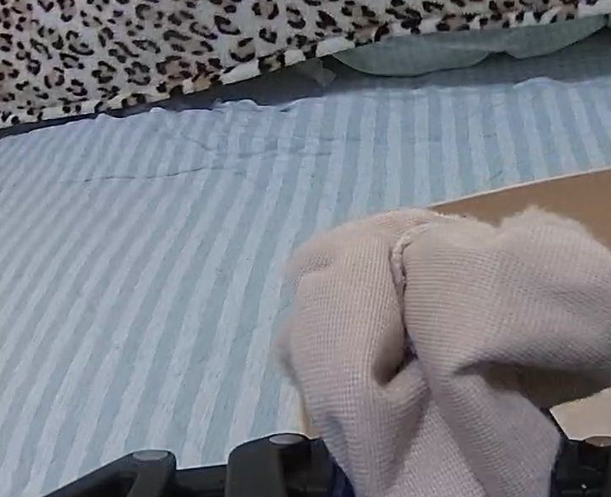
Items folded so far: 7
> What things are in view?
A striped sheet, a leopard-print blanket, a bunched-up pale cloth, a tan box-like object and parts of a dark gripper are in view.
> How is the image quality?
The image is a little soft and grainy, but the main things are easy to make out.
> Is the surface at (212,271) more remote from the camera than the surface at (241,470)?
Yes.
> Find the depth of the surface at (266,106). Round it. Don't use digits.
Sixty-two centimetres.
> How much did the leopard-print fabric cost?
Can't tell from the photo.
> What is the Euclidean distance between the surface at (524,20) and the blue-and-white striped bedspread at (25,302)? Round it. Don't use digits.
Fifty-one centimetres.
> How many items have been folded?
7 items
> What depth would a depth sensor at the camera report for the blue-and-white striped bedspread at (25,302)? Round it. Don't use digits.
Forty-six centimetres.
